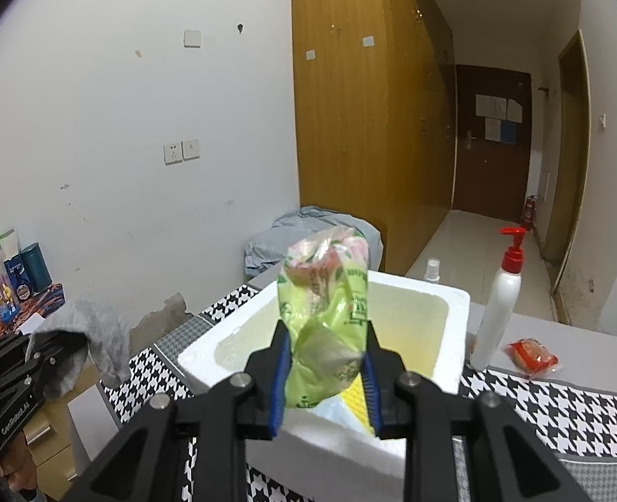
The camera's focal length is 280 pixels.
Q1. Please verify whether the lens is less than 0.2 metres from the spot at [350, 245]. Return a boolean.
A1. true

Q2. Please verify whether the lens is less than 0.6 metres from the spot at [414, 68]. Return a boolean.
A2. false

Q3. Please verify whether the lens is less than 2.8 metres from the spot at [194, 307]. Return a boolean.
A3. true

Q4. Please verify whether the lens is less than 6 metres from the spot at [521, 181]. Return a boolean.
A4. true

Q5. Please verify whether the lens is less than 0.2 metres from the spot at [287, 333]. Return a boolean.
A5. true

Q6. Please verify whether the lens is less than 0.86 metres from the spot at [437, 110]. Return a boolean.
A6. false

